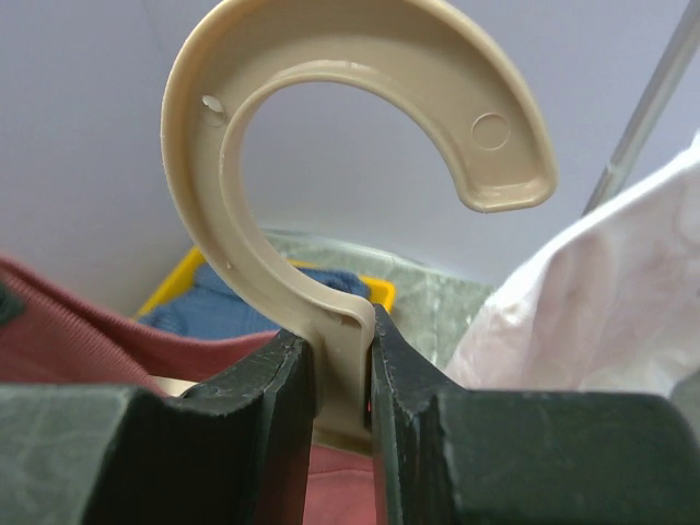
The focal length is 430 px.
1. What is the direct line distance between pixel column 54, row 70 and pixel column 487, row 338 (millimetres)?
It's about 601 millimeters.
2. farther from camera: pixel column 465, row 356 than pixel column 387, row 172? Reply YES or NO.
NO.
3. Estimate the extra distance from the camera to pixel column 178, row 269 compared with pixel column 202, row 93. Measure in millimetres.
It's 657 millimeters farther away.
